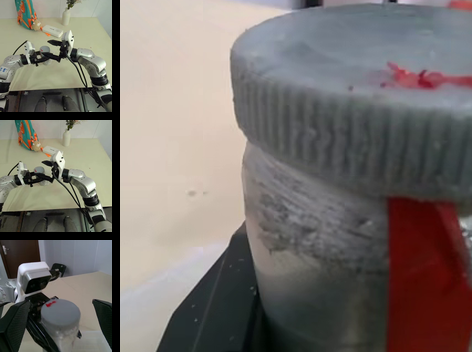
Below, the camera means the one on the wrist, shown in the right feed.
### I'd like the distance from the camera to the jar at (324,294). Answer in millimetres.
55 mm

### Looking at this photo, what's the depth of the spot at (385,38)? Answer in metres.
0.063 m

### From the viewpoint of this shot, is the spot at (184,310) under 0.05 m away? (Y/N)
N

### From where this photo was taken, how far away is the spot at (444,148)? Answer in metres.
0.050 m

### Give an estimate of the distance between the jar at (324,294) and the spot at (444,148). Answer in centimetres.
2.4 cm

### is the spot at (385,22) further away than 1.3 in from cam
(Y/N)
Y

